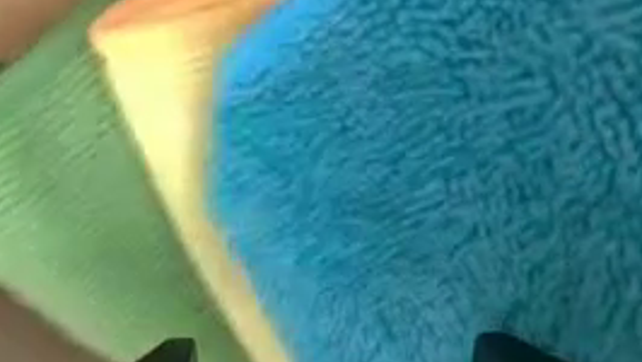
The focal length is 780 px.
### Taking the spot at column 428, row 88 as the closer one, how much farther is the spot at column 112, row 269?
A) 1.9 inches
B) 3.3 inches
A) 1.9 inches

### How far is the spot at column 505, row 34 from me, looking through this camera?
A) 2.2 inches
B) 1.2 inches
C) 0.7 inches
D) 3.8 inches
D) 3.8 inches

### what depth is the spot at column 54, row 126 at
A) 5.4 inches
B) 2.6 inches
C) 22.8 inches
D) 11.1 inches
A) 5.4 inches

